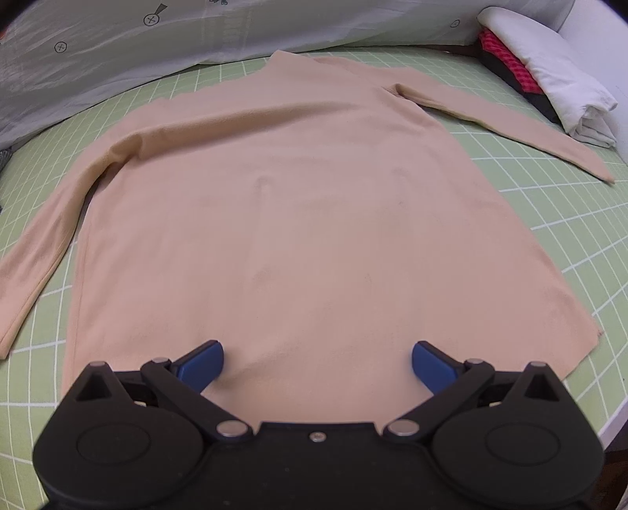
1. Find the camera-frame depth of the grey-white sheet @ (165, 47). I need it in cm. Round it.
34
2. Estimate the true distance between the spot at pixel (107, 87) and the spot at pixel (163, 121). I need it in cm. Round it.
28
